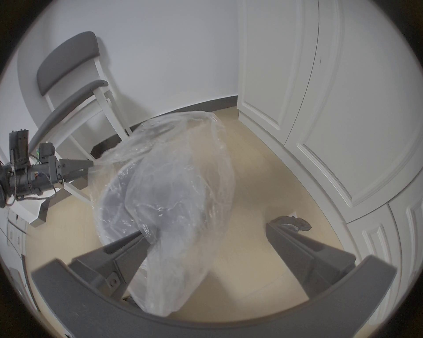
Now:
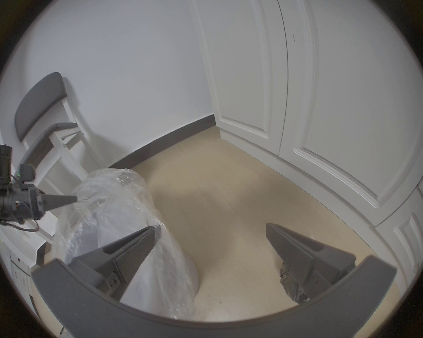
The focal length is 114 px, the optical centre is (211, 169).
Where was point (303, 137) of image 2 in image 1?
[305, 136]
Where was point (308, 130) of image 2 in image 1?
[311, 132]
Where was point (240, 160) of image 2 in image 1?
[251, 142]
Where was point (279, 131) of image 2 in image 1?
[289, 127]
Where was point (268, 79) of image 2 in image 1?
[291, 84]
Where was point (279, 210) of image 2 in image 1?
[274, 187]
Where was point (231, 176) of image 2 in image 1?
[242, 153]
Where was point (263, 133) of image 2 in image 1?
[276, 124]
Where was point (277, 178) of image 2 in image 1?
[279, 164]
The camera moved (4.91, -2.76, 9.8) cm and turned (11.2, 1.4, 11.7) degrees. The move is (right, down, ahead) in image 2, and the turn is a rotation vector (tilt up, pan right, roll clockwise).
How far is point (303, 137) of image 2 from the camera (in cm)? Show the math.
Same point in image 1: (305, 136)
Lens distortion: too large to triangulate
Depth by eye ≈ 25.4 cm
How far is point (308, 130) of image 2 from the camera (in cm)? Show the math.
Same point in image 1: (311, 132)
Lens distortion: too large to triangulate
Depth by eye ≈ 22.9 cm
